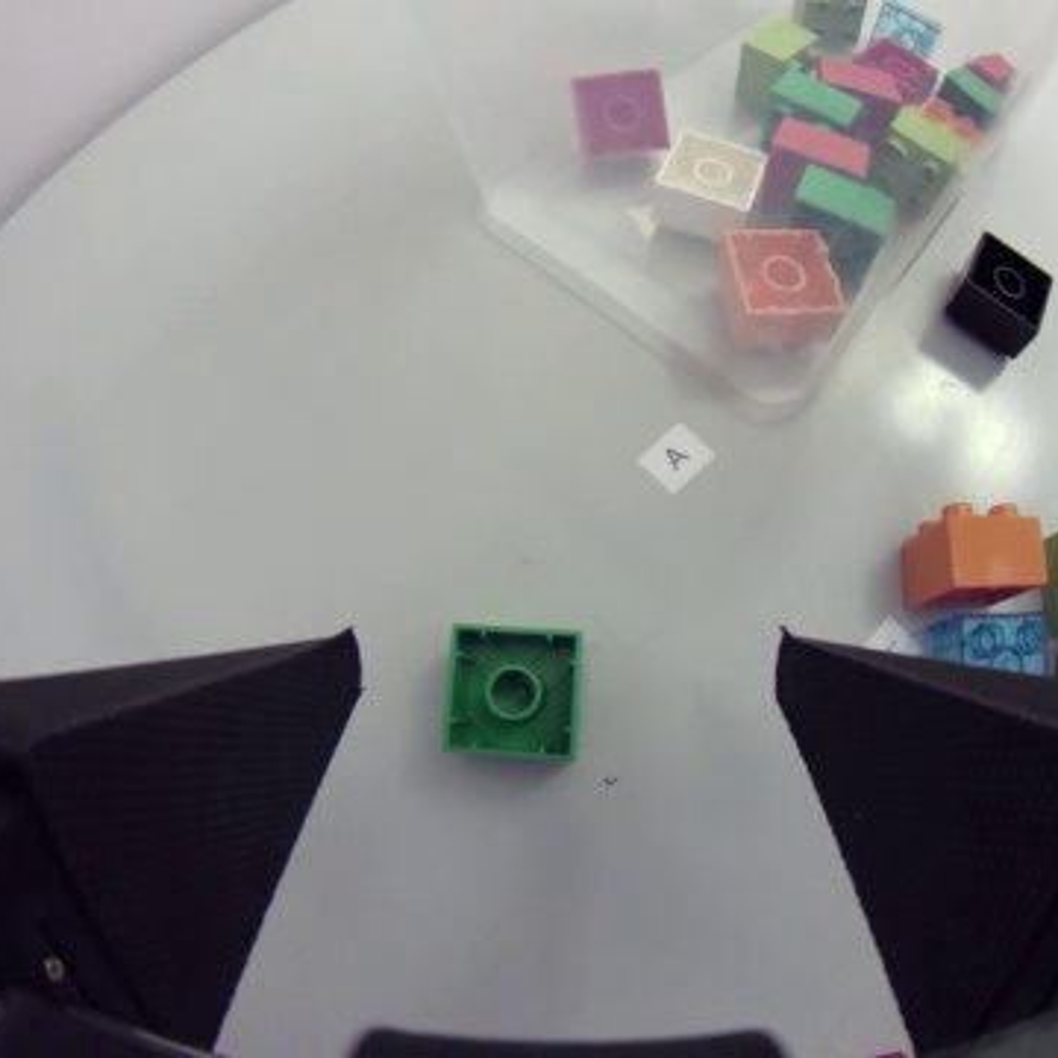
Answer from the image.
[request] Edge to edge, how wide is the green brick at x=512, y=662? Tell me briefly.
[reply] I'd estimate 3.1cm.
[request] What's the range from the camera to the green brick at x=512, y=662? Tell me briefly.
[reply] Depth: 15.9cm.
